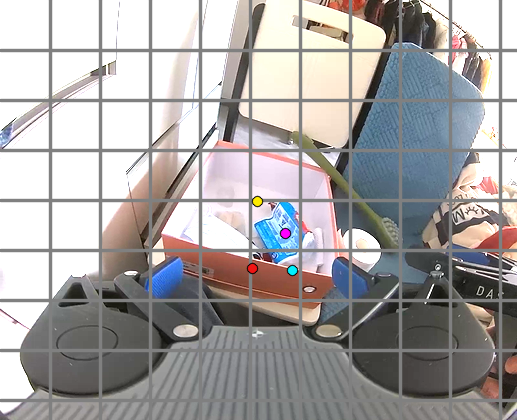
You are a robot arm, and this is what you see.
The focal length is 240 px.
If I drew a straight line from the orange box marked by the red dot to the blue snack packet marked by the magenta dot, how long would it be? It's about 12.9 centimeters.
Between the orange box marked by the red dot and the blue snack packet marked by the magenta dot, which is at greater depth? The blue snack packet is farther.
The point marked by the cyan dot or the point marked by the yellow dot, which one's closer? It's the point marked by the cyan dot.
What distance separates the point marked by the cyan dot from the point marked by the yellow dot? Around 27.5 centimeters.
